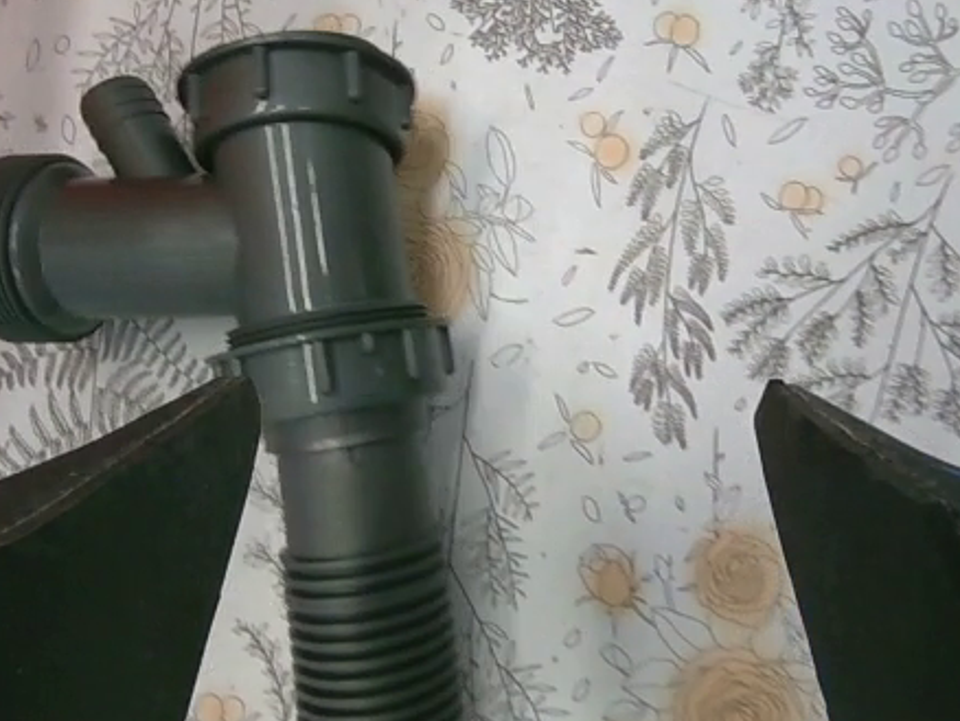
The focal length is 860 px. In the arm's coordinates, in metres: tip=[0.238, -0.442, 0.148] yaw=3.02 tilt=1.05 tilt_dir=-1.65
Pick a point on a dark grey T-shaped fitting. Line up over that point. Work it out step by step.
Dark grey T-shaped fitting: pixel (303, 233)
Spot straight below the gripper: (543, 421)
Gap right in the image ≈ -0.060 m
Gap up in the image ≈ 0.047 m
Image right, in the arm's axes = (cos(yaw), sin(yaw)) = (cos(3.02), sin(3.02)) = (-0.993, 0.121)
Image up, in the arm's axes = (-sin(yaw), cos(yaw)) = (-0.121, -0.993)
Move = gap right × image right + gap up × image up = -0.060 × (-0.993, 0.121) + 0.047 × (-0.121, -0.993) = (0.054, -0.054) m
Goal = tip + move = (0.238, -0.442) + (0.054, -0.054) = (0.292, -0.496) m
Distance to move = √(0.054² + (-0.054)²) = 0.076 m
Already lined up (within 0.02 m)? 0.076 ≥ 0.02, so no
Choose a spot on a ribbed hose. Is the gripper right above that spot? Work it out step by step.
Ribbed hose: pixel (369, 643)
Spot straight below the gripper: (543, 421)
Gap right in the image ≈ -0.043 m
Gap up in the image ≈ -0.058 m
Image right, in the arm's axes = (cos(yaw), sin(yaw)) = (cos(3.02), sin(3.02)) = (-0.993, 0.121)
Image up, in the arm's axes = (-sin(yaw), cos(yaw)) = (-0.121, -0.993)
Move = gap right × image right + gap up × image up = -0.043 × (-0.993, 0.121) + (-0.058) × (-0.121, -0.993) = (0.050, 0.052) m
Goal = tip + move = (0.238, -0.442) + (0.050, 0.052) = (0.288, -0.390) m
Distance to move = √(0.050² + 0.052²) = 0.072 m
Lined up (within 0.02 m)? 0.072 ≥ 0.02, so no
